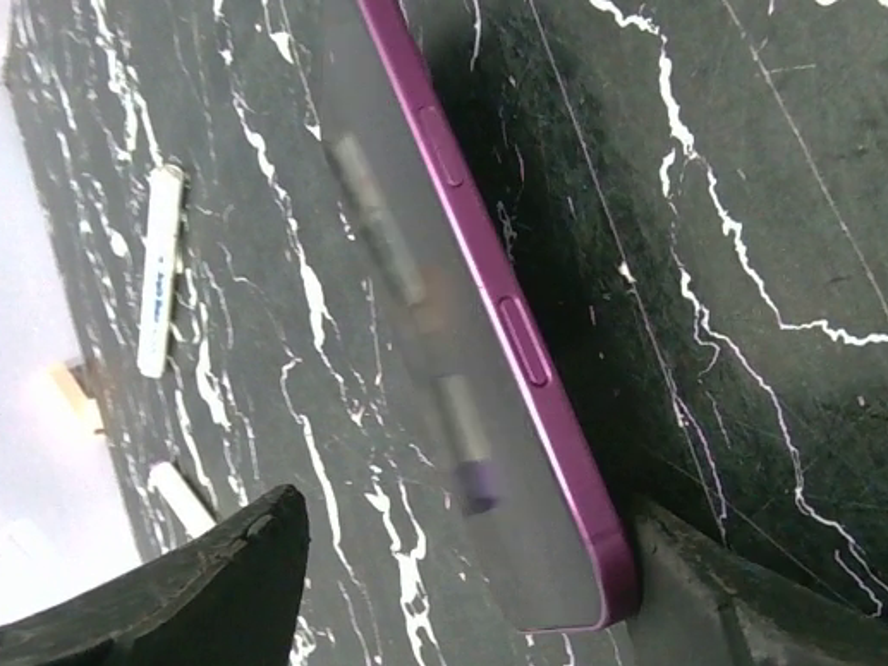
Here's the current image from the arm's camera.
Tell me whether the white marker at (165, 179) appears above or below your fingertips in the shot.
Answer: Above.
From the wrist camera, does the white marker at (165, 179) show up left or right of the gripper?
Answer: left
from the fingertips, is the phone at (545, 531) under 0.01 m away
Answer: Nope.
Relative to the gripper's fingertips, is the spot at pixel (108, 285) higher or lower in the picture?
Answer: Higher.
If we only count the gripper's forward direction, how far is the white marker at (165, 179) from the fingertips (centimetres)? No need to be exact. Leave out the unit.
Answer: 20
